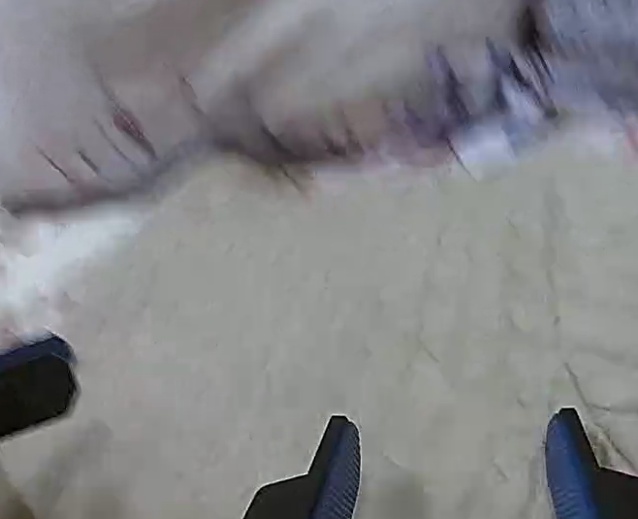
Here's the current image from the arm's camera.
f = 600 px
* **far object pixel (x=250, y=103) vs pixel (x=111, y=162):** pixel (x=111, y=162)
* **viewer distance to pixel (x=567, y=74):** 0.279 m
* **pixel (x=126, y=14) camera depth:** 0.308 m
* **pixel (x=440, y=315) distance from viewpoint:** 0.162 m
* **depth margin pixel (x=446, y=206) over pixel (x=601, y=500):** 0.126 m
